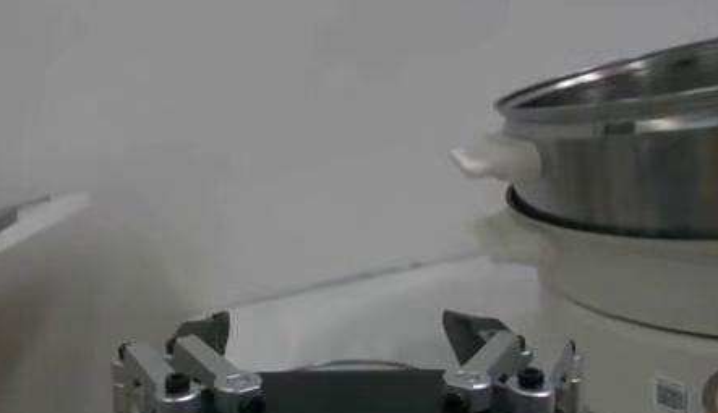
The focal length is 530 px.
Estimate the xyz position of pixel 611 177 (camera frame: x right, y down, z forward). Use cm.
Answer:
(13.4, -1.6, 29.6)

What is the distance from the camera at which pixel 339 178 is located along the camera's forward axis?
70.4 cm

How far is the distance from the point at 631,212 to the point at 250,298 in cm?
55.2

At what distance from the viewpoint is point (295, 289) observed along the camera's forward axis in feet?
2.421

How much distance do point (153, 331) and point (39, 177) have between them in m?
0.270

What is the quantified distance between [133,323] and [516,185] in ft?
1.961

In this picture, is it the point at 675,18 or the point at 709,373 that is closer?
the point at 709,373

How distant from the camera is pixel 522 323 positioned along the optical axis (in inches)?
20.89

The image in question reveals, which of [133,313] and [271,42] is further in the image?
[133,313]

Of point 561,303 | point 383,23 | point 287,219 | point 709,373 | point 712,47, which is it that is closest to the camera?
point 709,373

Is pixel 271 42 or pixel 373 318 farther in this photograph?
pixel 271 42

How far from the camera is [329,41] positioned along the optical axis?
663mm

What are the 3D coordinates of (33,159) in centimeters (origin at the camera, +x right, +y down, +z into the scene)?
(-45.1, -6.5, 69.4)

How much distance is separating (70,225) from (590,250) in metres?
0.670

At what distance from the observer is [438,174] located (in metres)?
0.704

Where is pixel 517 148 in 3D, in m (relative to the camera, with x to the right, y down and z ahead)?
(0.100, -0.037, 0.349)

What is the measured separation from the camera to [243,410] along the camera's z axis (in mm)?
145

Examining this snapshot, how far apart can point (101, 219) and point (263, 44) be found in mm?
331

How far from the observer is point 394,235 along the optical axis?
2.372 feet

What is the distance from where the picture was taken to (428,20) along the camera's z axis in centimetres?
65.9

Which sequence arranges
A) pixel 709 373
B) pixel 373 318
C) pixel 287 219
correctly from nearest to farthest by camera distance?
1. pixel 709 373
2. pixel 373 318
3. pixel 287 219

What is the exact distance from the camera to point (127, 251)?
0.725 meters

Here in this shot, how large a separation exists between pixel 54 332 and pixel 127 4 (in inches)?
19.10
